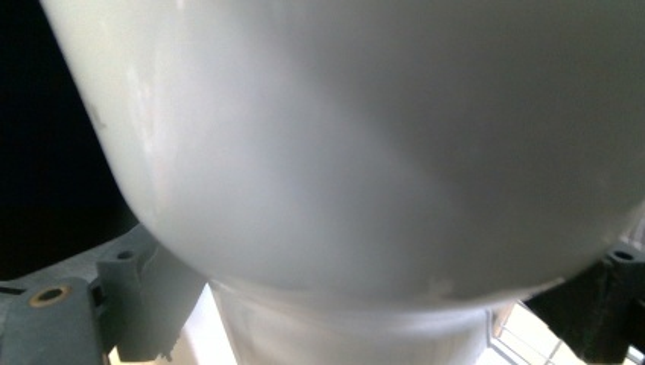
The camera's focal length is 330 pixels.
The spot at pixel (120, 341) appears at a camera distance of 72 millimetres.
